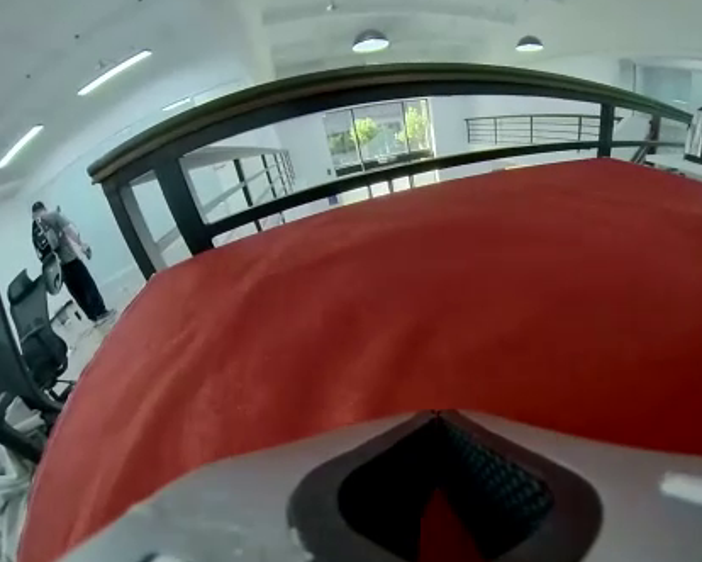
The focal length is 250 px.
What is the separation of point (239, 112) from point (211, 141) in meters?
0.08

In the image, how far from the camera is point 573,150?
63.9 centimetres

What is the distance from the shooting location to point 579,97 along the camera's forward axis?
0.52 meters

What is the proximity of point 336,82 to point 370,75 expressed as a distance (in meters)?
0.07

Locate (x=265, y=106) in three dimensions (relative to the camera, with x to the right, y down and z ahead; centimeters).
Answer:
(-18.7, -34.0, 46.8)

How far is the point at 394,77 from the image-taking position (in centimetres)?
46.8

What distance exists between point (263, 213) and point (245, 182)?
1319mm

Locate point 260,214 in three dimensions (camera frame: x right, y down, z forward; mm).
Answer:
(-212, -149, 597)

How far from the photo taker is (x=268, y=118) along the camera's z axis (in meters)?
0.48

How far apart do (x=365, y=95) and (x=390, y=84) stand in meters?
0.06

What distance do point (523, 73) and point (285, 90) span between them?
60.8cm

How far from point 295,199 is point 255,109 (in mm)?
209

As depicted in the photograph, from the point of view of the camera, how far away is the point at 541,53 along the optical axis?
3.44 metres

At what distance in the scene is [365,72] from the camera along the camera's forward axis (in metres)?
0.46

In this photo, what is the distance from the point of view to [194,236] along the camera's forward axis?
0.57 m

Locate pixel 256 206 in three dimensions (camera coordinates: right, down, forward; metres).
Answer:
(-0.220, -0.168, 0.595)

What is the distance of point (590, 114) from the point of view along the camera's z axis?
309.5cm

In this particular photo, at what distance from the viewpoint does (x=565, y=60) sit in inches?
120.40
